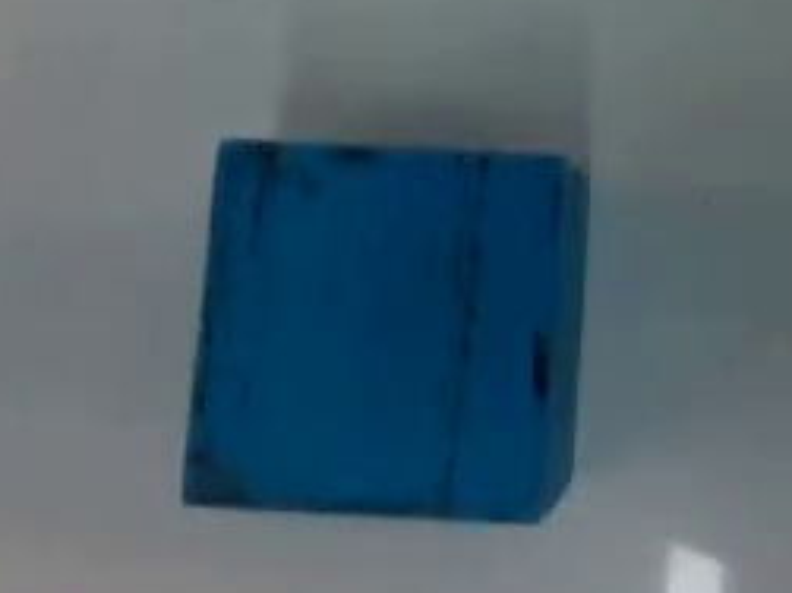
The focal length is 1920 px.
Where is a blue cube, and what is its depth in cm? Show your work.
Location: (392, 326)
Edge pixels: (376, 512), (394, 153)
Apparent size = √((394 - 376)² + (512 - 153)²) = 359 px
Actual size ≈ 4.7 cm
Depth = focal length × actual size / apparent size = 1920 × 4.7 / 359 = 25.1 cm
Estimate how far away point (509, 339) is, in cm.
25.3
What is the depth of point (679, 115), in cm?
30.8
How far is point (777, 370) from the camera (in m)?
0.302
